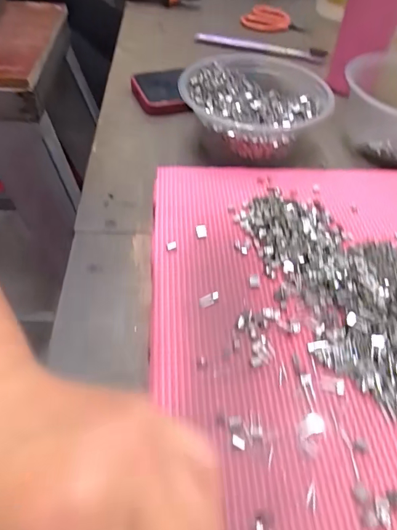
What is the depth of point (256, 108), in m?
0.374
